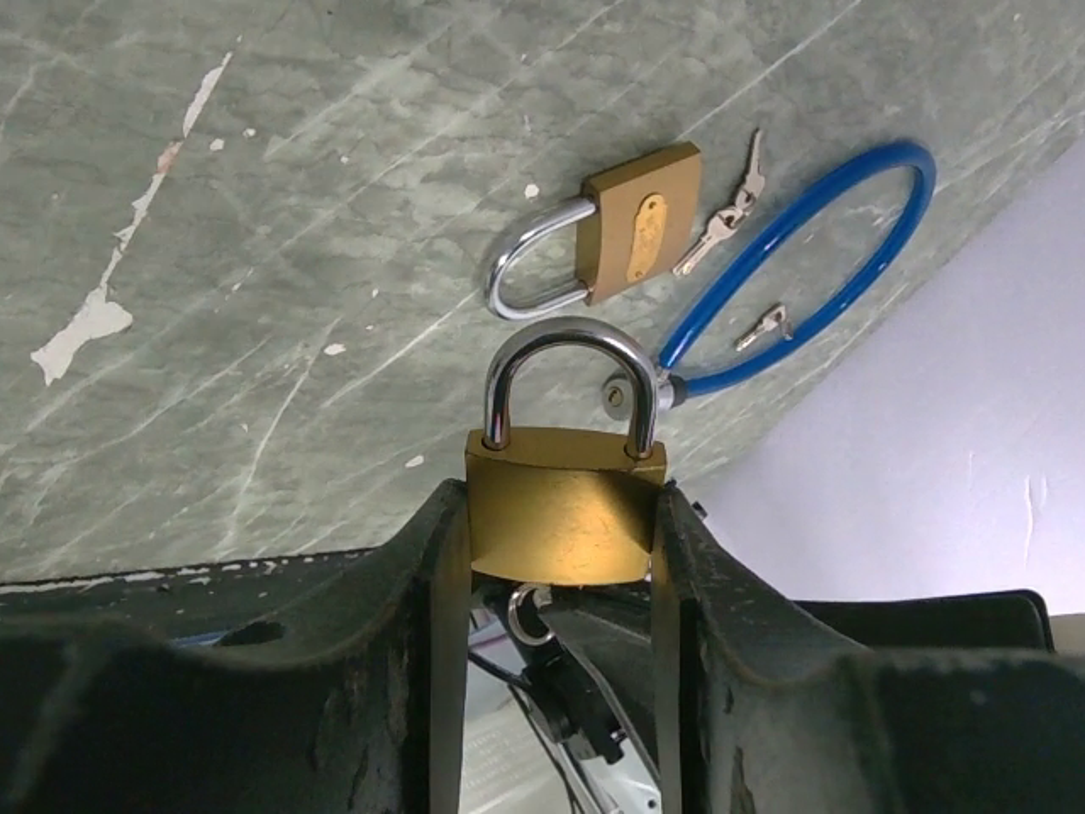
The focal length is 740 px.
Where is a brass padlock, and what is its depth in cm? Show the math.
Pixel: (565, 484)
Opposite edges: (467, 451), (665, 451)
Span in the image = 665 - 467 = 198 px
Actual span ≈ 3.6 cm
Depth = focal length · actual span / span in the image = 740 · 3.6 / 198 = 13.5 cm
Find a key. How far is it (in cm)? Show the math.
Pixel: (726, 219)
Opposite edges: (674, 273), (737, 210)
Span in the image = √((737 - 674)² + (273 - 210)²) = 89 px
Actual span ≈ 4.4 cm
Depth = focal length · actual span / span in the image = 740 · 4.4 / 89 = 36.6 cm
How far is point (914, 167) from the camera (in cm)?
43.9
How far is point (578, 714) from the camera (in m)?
0.487
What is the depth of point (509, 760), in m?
0.849
